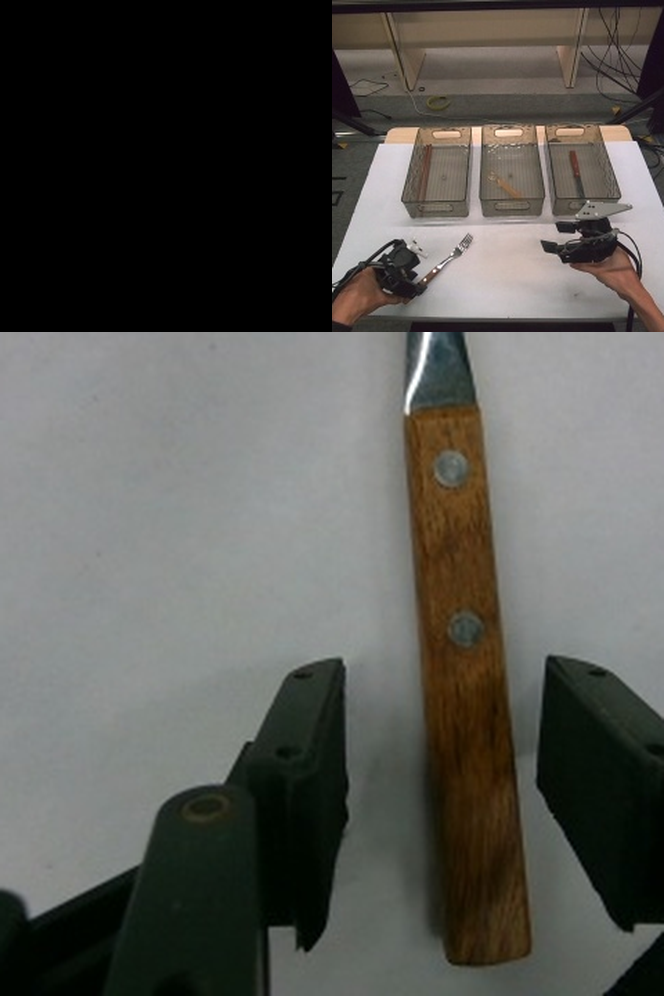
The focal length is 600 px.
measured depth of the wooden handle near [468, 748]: 10cm.
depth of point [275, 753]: 8cm.
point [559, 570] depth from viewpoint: 11cm.
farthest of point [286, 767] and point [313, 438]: Point [313, 438].
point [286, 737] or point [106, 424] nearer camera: Point [286, 737].
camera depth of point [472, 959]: 11cm.
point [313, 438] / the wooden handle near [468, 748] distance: 6cm.
